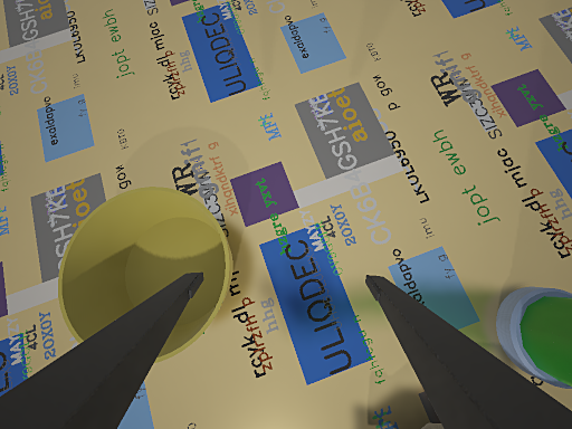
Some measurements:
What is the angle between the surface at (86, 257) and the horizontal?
79°

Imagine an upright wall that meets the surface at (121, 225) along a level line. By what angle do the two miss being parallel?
12°

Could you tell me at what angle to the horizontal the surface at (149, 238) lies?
1°

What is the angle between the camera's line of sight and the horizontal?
78°

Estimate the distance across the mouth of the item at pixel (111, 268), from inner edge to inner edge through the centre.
15 cm

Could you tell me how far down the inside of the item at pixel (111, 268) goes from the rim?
6 cm

